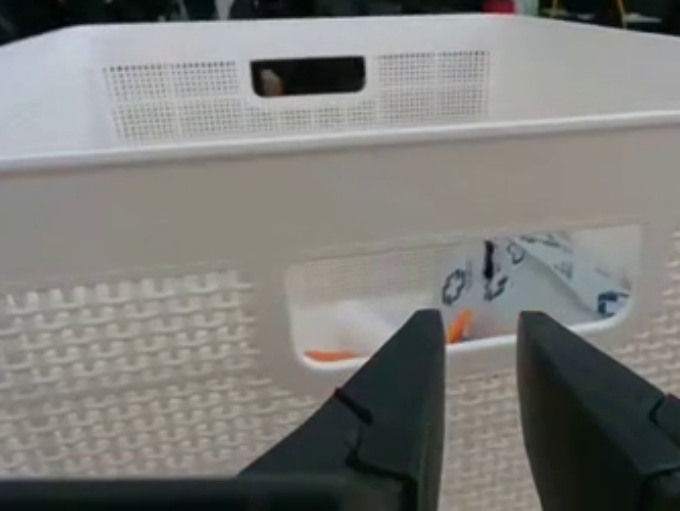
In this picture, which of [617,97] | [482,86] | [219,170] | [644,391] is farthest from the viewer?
[482,86]

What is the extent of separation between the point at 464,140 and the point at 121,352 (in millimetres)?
76

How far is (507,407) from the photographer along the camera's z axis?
15.4 centimetres

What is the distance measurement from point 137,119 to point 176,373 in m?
0.35

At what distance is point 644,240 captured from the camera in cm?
14.2

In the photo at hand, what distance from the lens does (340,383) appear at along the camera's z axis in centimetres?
14.0

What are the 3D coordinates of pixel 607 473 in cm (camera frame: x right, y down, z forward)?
(2.8, 2.3, 6.8)

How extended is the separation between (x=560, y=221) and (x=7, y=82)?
25.2 centimetres

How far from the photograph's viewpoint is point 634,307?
0.15 meters

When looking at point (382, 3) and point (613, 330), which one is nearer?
point (613, 330)

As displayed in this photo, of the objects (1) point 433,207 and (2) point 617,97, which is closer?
(1) point 433,207

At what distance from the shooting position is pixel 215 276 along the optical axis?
12.8 cm

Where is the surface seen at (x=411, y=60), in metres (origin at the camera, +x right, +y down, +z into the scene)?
(0.052, -0.139, 0.466)

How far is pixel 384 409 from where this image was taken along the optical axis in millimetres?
72

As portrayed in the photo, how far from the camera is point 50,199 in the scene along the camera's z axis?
11.8 centimetres

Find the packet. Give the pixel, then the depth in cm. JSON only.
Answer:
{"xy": [554, 274], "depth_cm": 32.4}

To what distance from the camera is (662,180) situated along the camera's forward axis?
13.5cm

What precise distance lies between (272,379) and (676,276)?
0.10 m
